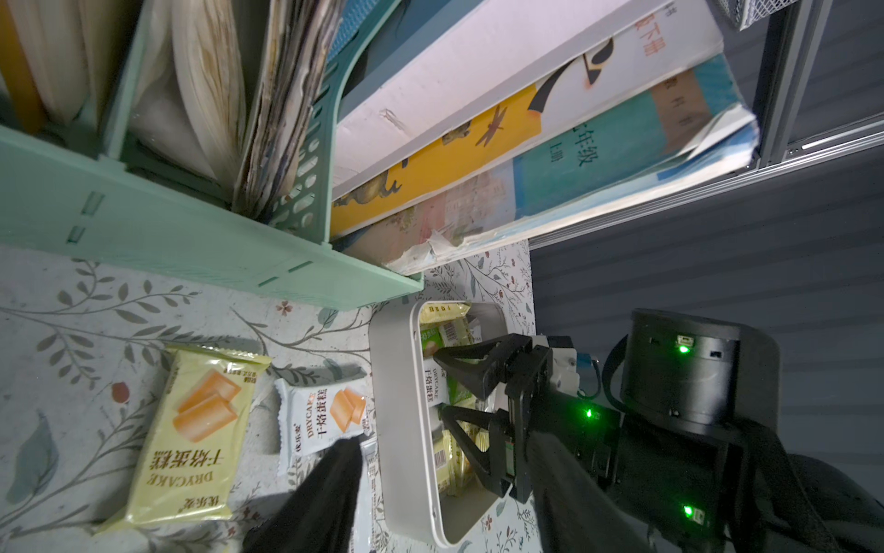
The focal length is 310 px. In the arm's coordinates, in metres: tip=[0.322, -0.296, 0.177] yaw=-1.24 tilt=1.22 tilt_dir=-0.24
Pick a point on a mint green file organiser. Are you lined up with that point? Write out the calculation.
Mint green file organiser: at (192, 238)
Where the gripper would land if lowered straight down: (220, 444)
Gap right in the image ≈ -0.053 m
Gap up in the image ≈ 0.079 m
Image right, in the arm's axes = (cos(yaw), sin(yaw)) = (cos(-1.24), sin(-1.24)) = (0.325, -0.946)
Image up, in the arm's axes = (-sin(yaw), cos(yaw)) = (0.946, 0.325)
Move = gap right * image right + gap up * image up = -0.053 * (0.325, -0.946) + 0.079 * (0.946, 0.325) = (0.058, 0.076) m
Target = tip + move = (0.322, -0.296) + (0.058, 0.076) = (0.380, -0.220) m
Length of the move = sqrt(0.058^2 + 0.076^2) = 0.096 m
Lined up (within 0.02 m)? 0.096 >= 0.02, so no
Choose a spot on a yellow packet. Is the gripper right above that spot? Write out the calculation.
Yellow packet: at (192, 430)
Where the gripper would land if lowered straight down: (220, 444)
Gap right in the image ≈ -0.015 m
Gap up in the image ≈ 0.006 m
Image right, in the arm's axes = (cos(yaw), sin(yaw)) = (cos(-1.24), sin(-1.24)) = (0.325, -0.946)
Image up, in the arm's axes = (-sin(yaw), cos(yaw)) = (0.946, 0.325)
Move = gap right * image right + gap up * image up = -0.015 * (0.325, -0.946) + 0.006 * (0.946, 0.325) = (0.001, 0.016) m
Target = tip + move = (0.322, -0.296) + (0.001, 0.016) = (0.323, -0.280) m
Length of the move = sqrt(0.001^2 + 0.016^2) = 0.016 m
Lined up (within 0.02 m)? 0.016 < 0.02, so yes
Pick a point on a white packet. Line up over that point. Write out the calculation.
White packet: at (326, 416)
Where the gripper would land if lowered straight down: (220, 444)
Gap right in the image ≈ 0.063 m
Gap up in the image ≈ 0.015 m
Image right, in the arm's axes = (cos(yaw), sin(yaw)) = (cos(-1.24), sin(-1.24)) = (0.325, -0.946)
Image up, in the arm's axes = (-sin(yaw), cos(yaw)) = (0.946, 0.325)
Move = gap right * image right + gap up * image up = 0.063 * (0.325, -0.946) + 0.015 * (0.946, 0.325) = (0.035, -0.055) m
Target = tip + move = (0.322, -0.296) + (0.035, -0.055) = (0.357, -0.351) m
Length of the move = sqrt(0.035^2 + (-0.055)^2) = 0.065 m
Already lined up (within 0.02 m)? 0.065 >= 0.02, so no
